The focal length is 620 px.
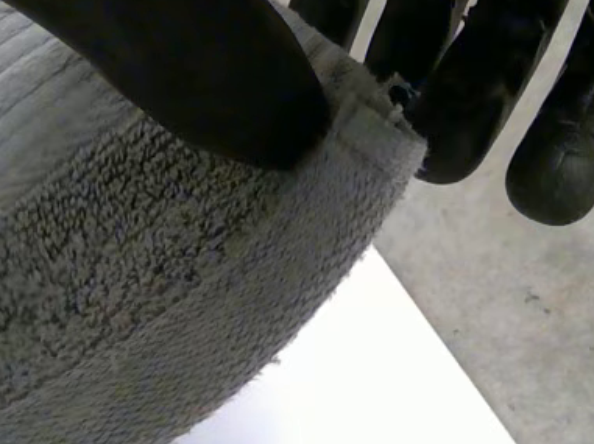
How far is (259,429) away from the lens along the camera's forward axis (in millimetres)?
434

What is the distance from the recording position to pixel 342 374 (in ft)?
1.697

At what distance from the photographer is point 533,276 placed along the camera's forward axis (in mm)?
576

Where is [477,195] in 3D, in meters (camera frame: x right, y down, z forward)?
(0.179, -0.026, 0.593)

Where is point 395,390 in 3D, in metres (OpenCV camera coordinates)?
(0.089, 0.152, 0.546)

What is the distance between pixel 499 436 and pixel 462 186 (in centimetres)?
25.6

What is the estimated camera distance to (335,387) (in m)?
0.505

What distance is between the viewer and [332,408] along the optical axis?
1.602 feet

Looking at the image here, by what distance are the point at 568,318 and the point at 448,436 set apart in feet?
0.527

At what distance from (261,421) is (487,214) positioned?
11.86 inches

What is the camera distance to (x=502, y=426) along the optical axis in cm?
61.6

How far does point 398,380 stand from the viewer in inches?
21.89

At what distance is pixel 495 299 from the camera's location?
0.601 metres

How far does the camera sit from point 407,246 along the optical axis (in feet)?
2.106

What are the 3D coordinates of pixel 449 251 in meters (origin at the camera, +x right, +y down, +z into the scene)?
(0.157, 0.030, 0.618)
